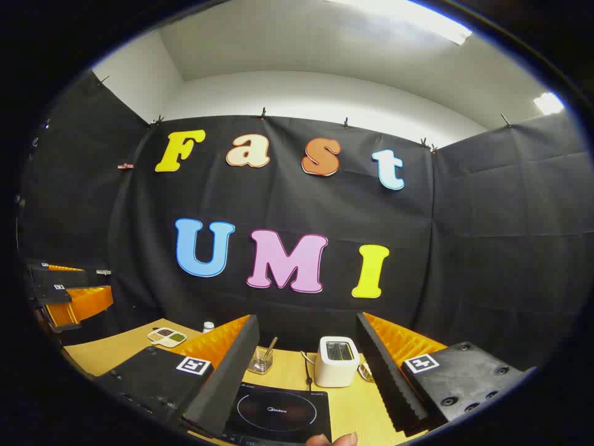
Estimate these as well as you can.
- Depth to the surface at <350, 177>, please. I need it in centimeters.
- 107.5 centimeters.
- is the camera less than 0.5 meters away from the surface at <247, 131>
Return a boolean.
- False
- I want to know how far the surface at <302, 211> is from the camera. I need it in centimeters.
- 102.6 centimeters.
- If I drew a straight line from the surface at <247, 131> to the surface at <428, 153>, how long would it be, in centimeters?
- 128.6 centimeters.
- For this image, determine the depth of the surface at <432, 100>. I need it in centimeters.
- 161.5 centimeters.
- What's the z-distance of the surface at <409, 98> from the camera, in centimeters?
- 156.4 centimeters.
